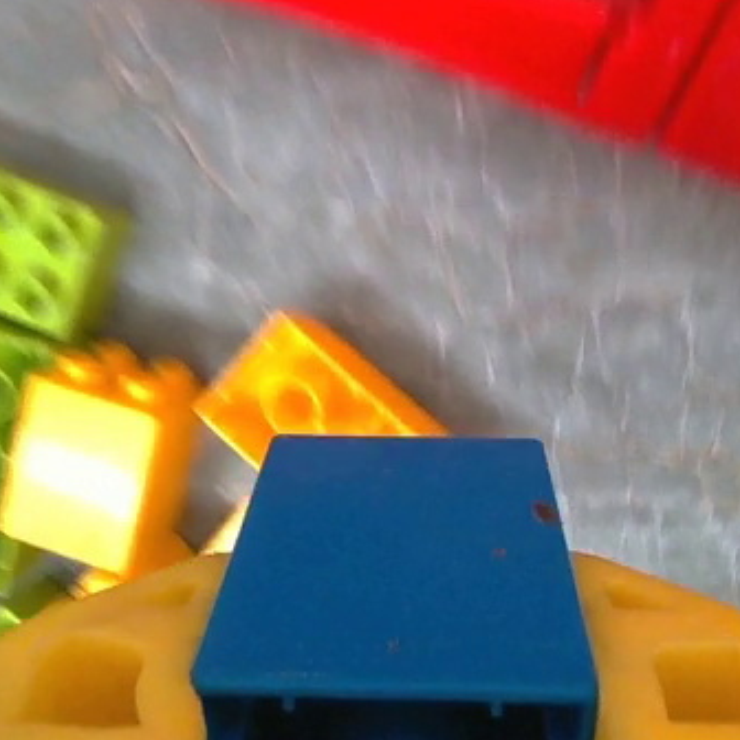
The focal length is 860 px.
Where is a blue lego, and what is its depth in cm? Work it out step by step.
Location: (393, 664)
Opposite edges: (208, 624), (582, 624)
Size in pixels = 582 − 208 = 374 px
Real size ≈ 2.8 cm
Distance from the camera = focal length × real size ÷ size in pixels = 860 × 2.8 ÷ 374 = 6.4 cm
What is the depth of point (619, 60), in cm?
15.6
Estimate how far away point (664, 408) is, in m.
0.205
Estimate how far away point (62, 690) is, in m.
0.065
